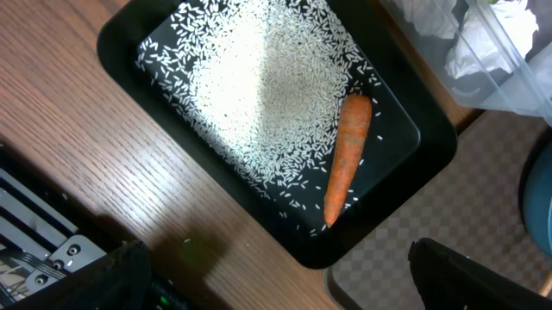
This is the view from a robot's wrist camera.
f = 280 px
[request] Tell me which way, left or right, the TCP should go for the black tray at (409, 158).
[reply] Right
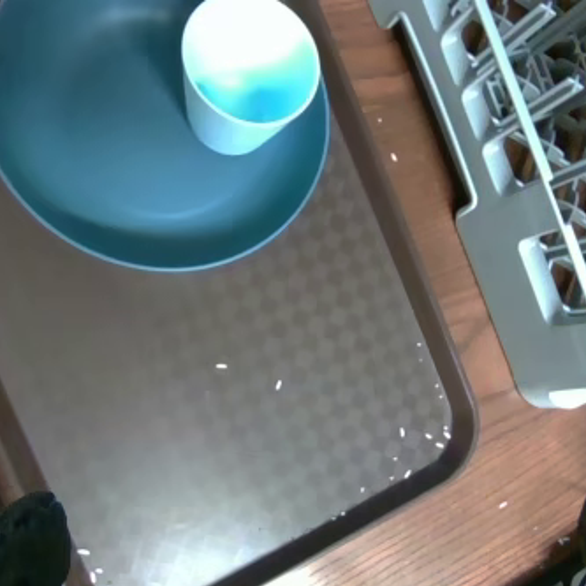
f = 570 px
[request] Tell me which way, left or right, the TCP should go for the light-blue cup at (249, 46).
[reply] Left
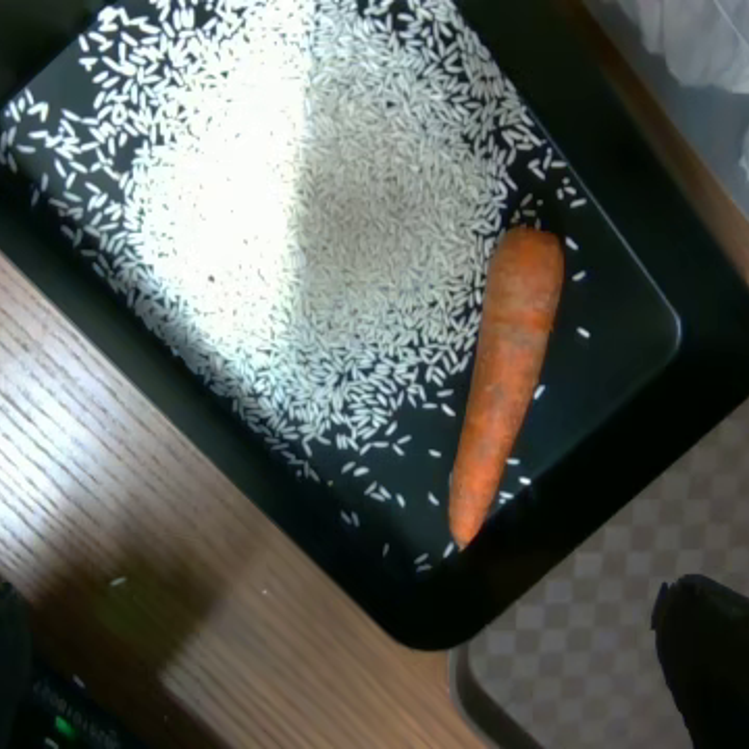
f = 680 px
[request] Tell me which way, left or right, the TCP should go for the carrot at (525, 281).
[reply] Right
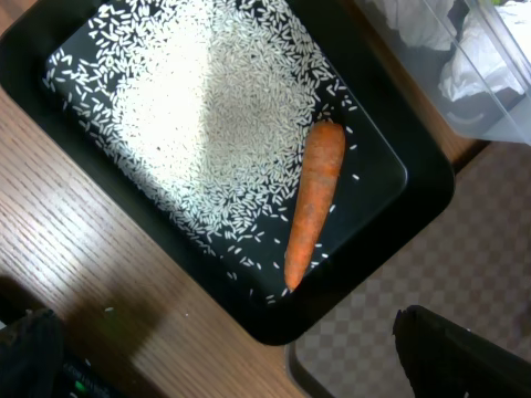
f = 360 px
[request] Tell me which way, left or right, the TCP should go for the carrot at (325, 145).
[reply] Right
